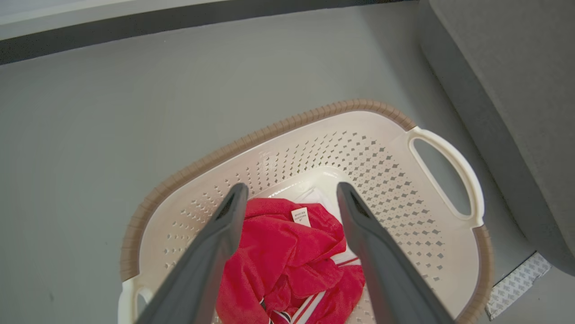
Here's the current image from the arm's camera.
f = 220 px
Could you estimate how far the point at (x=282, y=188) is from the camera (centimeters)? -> 32.9 cm
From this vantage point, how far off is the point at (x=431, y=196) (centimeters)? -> 23.9 cm
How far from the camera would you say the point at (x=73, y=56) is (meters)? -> 0.343 m
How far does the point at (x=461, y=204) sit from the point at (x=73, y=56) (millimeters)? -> 724 mm
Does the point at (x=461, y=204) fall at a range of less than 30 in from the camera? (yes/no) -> Yes
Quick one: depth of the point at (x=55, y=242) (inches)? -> 10.9 in
